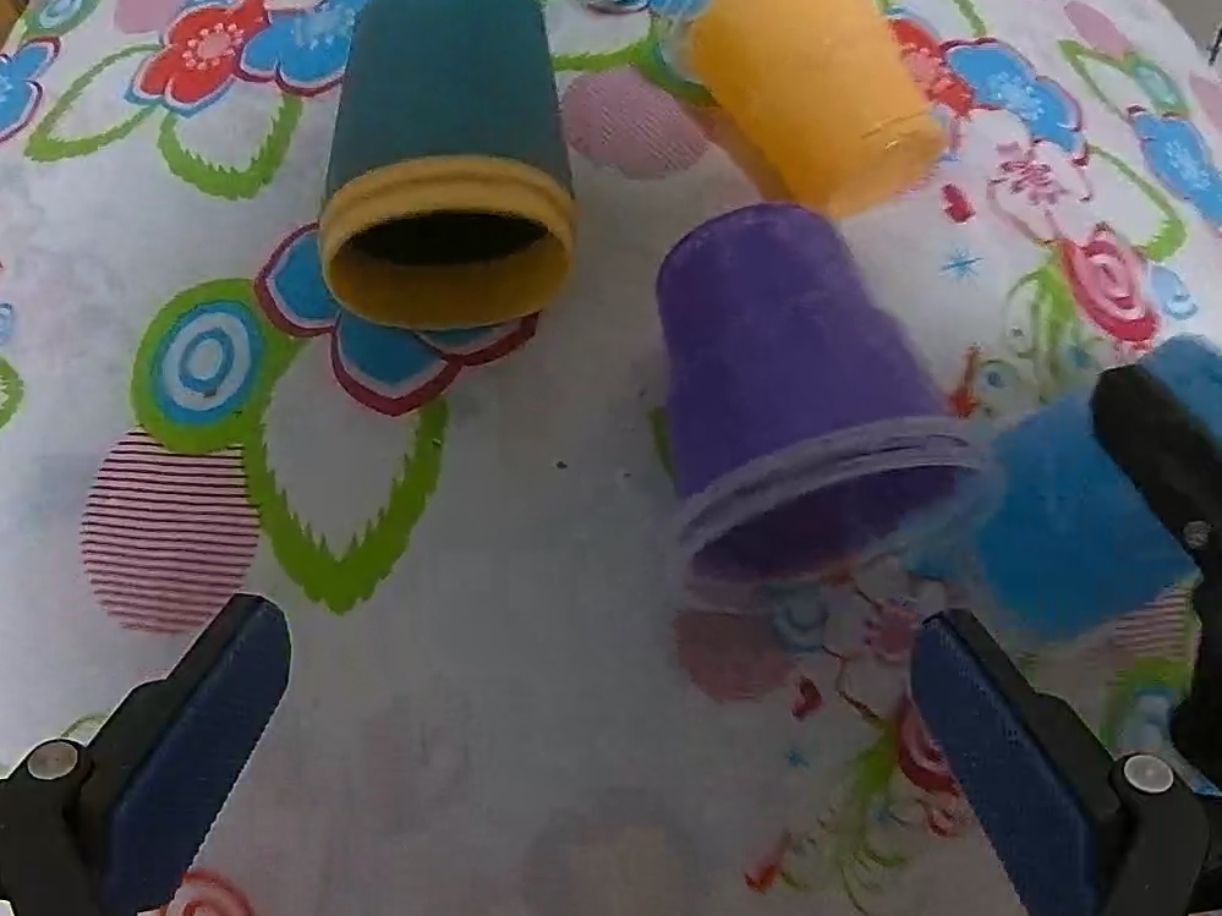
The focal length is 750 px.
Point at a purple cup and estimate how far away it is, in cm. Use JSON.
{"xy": [815, 437], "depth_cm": 13.2}
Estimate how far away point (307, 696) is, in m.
0.167
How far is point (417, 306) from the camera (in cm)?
20.7
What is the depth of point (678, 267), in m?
0.182
